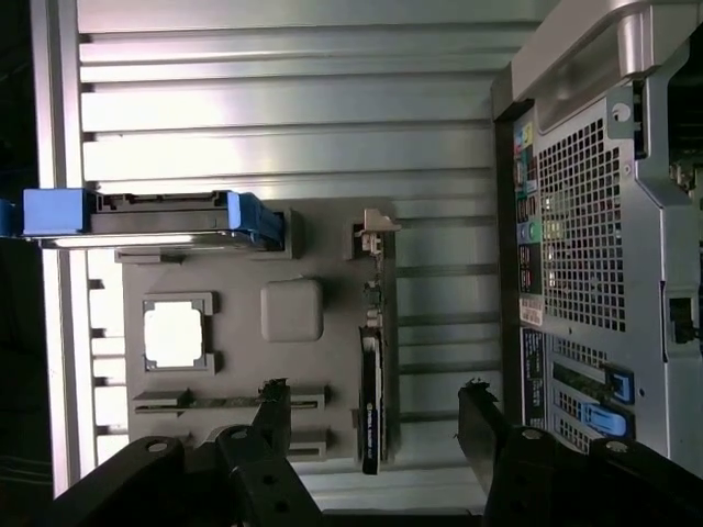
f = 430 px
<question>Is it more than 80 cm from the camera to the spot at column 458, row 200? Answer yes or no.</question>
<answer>No.</answer>
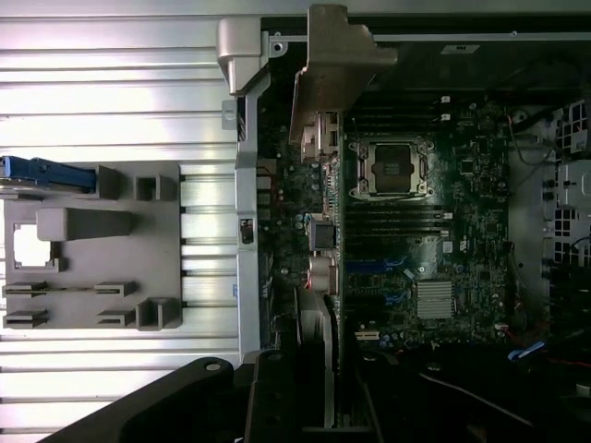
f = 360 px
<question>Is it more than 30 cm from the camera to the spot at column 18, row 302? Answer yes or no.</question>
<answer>Yes.</answer>
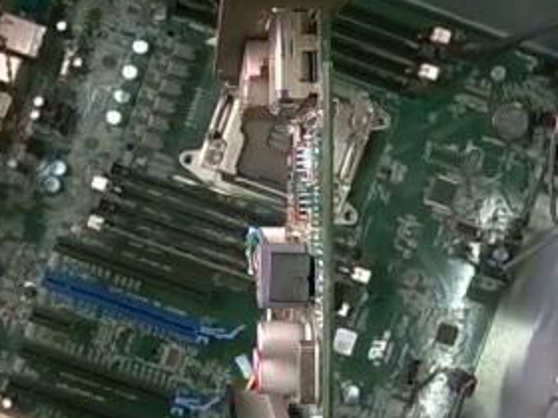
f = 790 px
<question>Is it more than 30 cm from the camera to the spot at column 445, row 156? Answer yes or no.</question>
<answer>Yes.</answer>
